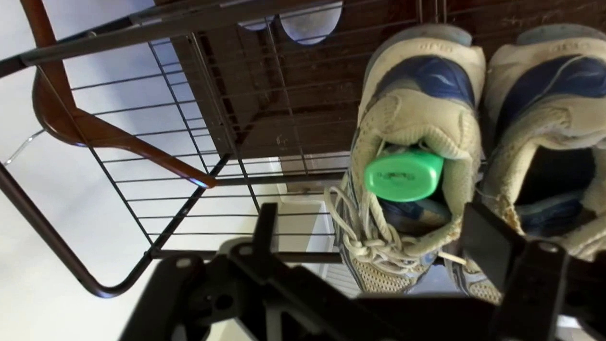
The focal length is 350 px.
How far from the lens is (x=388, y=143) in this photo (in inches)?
8.13

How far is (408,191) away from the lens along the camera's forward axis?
19.6 centimetres

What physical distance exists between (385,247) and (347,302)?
0.179 m

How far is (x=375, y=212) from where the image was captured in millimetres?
245

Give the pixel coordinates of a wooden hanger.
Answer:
(63, 118)

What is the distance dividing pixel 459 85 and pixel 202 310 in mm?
188

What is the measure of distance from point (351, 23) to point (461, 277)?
422mm

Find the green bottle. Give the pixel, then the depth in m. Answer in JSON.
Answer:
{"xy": [404, 175], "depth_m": 0.193}

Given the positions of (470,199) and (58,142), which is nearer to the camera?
(470,199)

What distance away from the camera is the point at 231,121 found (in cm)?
75.9

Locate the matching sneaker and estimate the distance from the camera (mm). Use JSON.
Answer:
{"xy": [558, 101], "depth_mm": 192}

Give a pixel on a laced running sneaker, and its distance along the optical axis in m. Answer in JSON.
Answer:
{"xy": [423, 111], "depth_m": 0.195}

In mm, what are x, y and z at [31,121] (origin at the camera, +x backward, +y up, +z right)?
(-655, 90, -500)

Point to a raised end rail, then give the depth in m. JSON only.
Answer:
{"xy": [104, 291], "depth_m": 0.438}

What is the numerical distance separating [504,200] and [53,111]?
1.458 ft

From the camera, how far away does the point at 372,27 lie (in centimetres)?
55.7

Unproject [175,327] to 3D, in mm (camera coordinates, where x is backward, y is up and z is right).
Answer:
(-84, -37, -30)

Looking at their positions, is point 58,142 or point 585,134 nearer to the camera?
point 585,134

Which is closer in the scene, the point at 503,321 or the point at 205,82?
the point at 503,321

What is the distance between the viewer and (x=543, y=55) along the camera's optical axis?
8.78 inches

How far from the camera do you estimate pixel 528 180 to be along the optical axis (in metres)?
0.254

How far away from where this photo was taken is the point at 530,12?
1.694 ft
